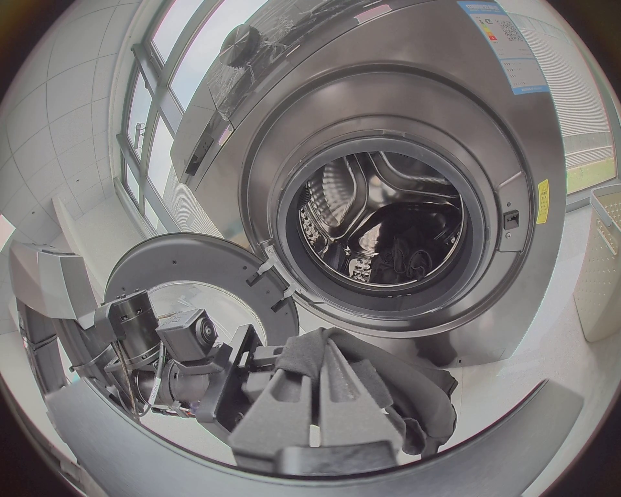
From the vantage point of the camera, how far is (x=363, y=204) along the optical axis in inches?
19.02

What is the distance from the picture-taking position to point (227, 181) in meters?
0.258

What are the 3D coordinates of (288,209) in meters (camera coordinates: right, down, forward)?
(-0.034, -0.059, 0.251)

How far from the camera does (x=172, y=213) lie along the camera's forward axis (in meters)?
1.863

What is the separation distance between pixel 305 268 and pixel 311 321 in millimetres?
180

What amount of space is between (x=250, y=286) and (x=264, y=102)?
295 millimetres

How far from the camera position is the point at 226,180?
0.842 ft

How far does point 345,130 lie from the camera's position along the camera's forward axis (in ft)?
0.520

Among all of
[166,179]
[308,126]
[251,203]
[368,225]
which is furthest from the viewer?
[166,179]

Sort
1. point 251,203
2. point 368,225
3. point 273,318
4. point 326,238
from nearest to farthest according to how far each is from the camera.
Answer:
1. point 251,203
2. point 273,318
3. point 368,225
4. point 326,238

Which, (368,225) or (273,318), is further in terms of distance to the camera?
(368,225)

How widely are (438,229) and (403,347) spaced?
1.186 feet

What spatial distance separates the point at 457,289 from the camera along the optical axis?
0.205 m

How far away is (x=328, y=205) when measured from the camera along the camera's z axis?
55.3 centimetres

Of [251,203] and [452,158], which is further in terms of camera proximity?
[251,203]

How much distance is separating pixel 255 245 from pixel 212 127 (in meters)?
0.228

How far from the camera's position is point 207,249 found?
268mm

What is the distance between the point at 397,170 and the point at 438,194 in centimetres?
13.8

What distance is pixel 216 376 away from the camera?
0.297 ft

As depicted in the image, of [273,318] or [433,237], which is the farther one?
[433,237]

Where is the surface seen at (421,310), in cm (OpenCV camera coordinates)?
(20.1, 11.3, 25.8)

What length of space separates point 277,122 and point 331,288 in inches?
12.42

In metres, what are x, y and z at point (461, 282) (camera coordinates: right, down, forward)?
(0.226, 0.051, 0.196)
